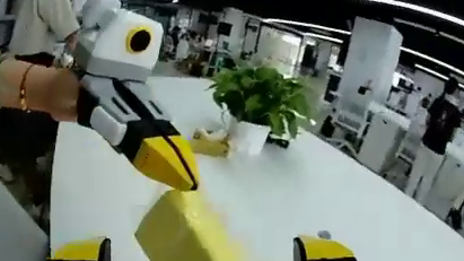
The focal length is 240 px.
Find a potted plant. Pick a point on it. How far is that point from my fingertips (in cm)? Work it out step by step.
Where the fingertips would meet: pixel (221, 234), depth ~ 12.8 cm
Potted plant: pixel (265, 101), depth ~ 75.7 cm
Forward = object depth - fingertip depth = 75.7 - 12.8 = 62.9 cm
Right of the fingertips ~ 19.9 cm
Down from the fingertips ~ -17.3 cm
Distance = sqrt(forward**2 + right**2 + down**2) = sqrt(62.9**2 + 19.9**2 + (-17.3)**2) = 68.2 cm
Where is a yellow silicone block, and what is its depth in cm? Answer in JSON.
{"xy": [181, 235], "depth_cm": 17.0}
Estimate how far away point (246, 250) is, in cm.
46.4
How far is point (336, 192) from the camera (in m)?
0.705
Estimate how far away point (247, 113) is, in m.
0.786
